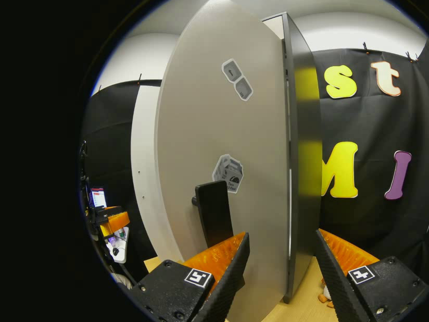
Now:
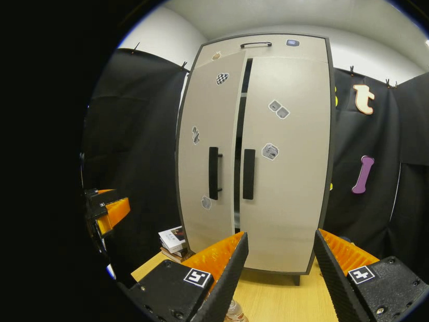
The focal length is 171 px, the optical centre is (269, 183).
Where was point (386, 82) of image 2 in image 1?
[407, 55]
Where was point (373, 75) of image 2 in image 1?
[390, 50]
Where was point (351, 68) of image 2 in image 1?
[364, 45]
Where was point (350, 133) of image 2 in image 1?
[377, 123]
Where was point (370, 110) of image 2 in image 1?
[397, 90]
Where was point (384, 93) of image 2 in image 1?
[408, 68]
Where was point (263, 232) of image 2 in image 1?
hidden
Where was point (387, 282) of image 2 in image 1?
on the gripper
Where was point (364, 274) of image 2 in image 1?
on the gripper
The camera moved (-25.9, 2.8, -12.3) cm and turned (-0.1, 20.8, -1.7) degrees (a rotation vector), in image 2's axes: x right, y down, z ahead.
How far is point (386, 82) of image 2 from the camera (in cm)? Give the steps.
Match in image 1: (407, 55)
Lens distortion: too large to triangulate
Estimated depth ≈ 95.8 cm
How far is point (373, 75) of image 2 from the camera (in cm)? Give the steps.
Match in image 1: (390, 50)
Lens distortion: too large to triangulate
Estimated depth ≈ 95.9 cm
